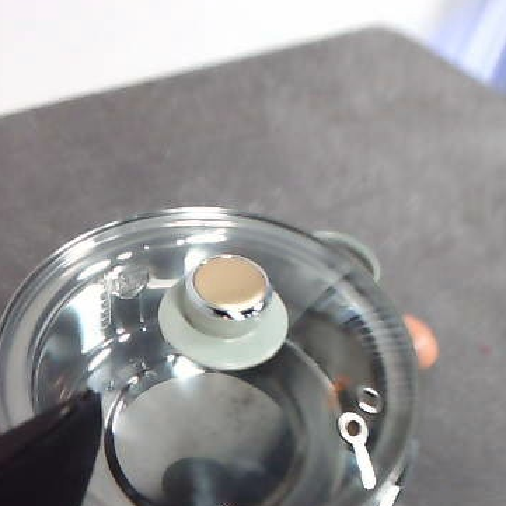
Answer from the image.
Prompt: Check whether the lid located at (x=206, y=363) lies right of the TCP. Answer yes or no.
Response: No.

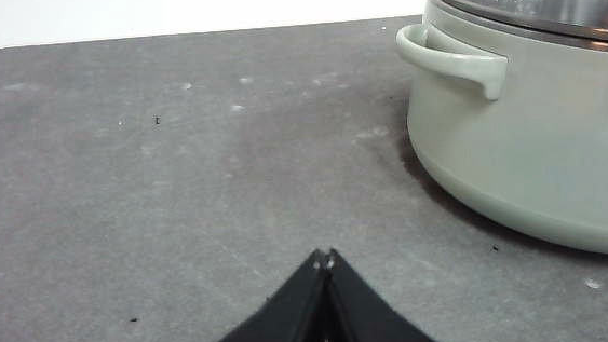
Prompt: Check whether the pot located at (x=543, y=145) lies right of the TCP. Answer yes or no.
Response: Yes.

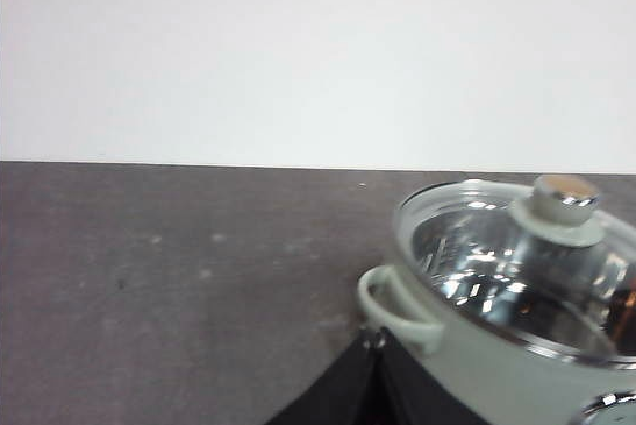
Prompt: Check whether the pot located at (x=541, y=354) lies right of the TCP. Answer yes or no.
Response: Yes.

